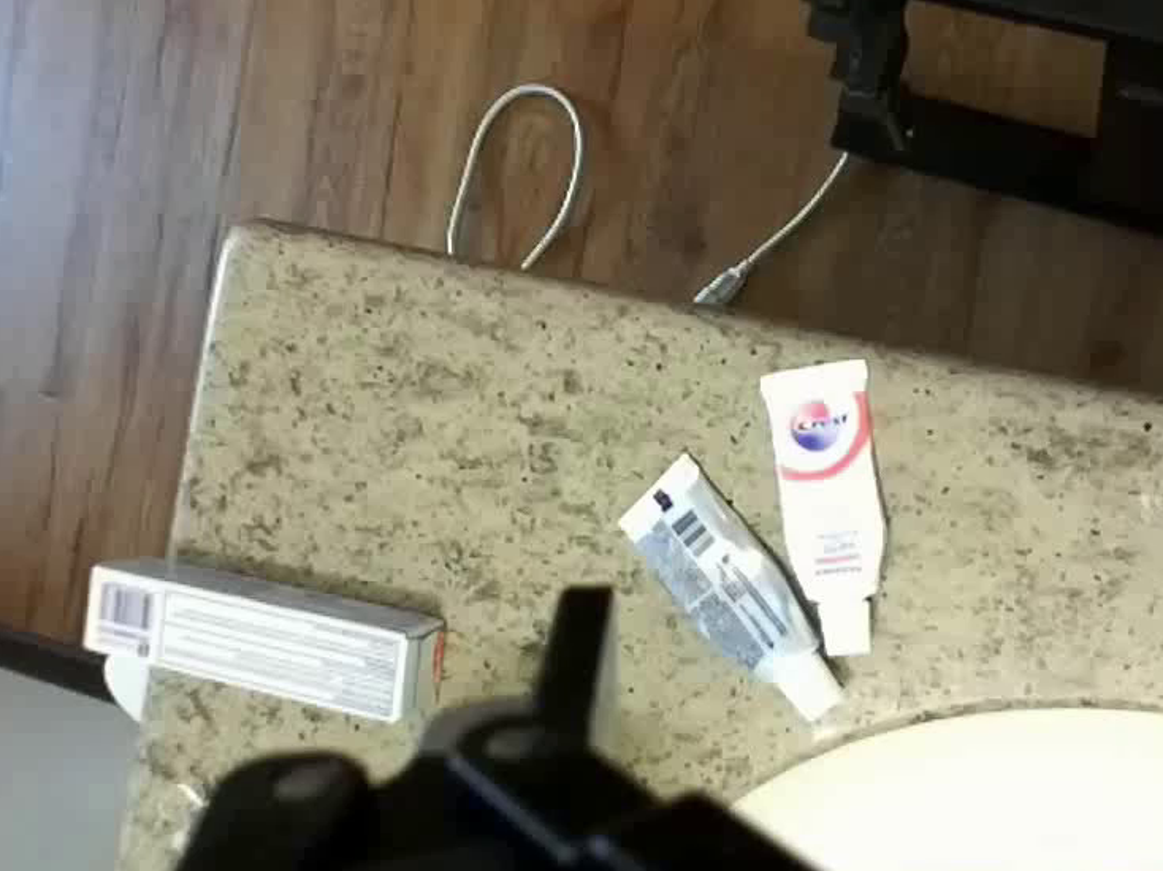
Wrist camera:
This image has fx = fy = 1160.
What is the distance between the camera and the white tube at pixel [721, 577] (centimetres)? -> 41.6 cm
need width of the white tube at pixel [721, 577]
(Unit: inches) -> 1.4 in
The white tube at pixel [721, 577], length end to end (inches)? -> 4.0 in
